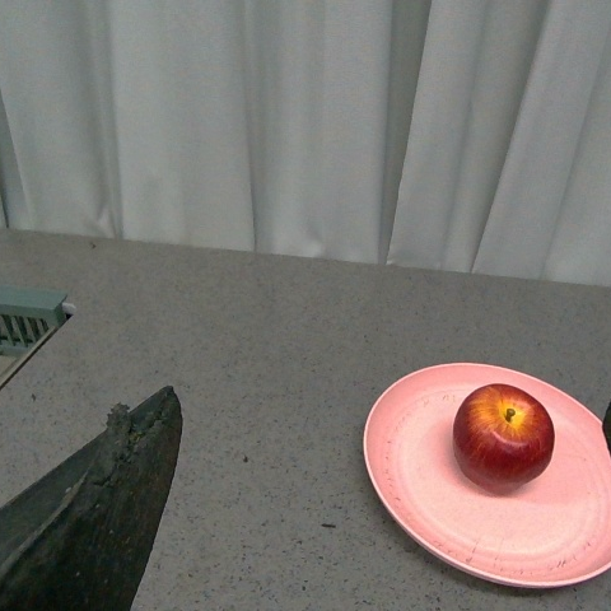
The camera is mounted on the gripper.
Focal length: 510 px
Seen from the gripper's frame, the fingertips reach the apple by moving 11.3 cm right, 20.5 cm down and 20.5 cm forward.
